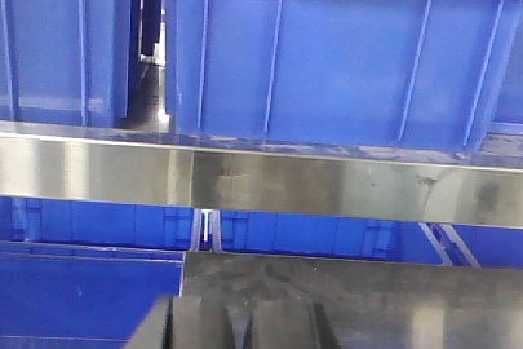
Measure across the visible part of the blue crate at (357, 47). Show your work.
Real size ≈ 31.7 cm
Edge pixels: (168, 32), (505, 60)
Size in the image = √((505 − 168)² + (60 − 32)²) = 338 px
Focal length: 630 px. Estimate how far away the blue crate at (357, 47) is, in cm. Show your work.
Depth = focal length × real size ÷ size in the image = 630 × 31.7 ÷ 338 = 59.1 cm
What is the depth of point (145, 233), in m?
1.371
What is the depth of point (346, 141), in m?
0.625
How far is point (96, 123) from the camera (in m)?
0.606
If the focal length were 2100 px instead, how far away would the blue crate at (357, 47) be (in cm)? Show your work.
Depth = focal length × real size ÷ size in the image = 2100 × 31.7 ÷ 338 = 197.0 cm
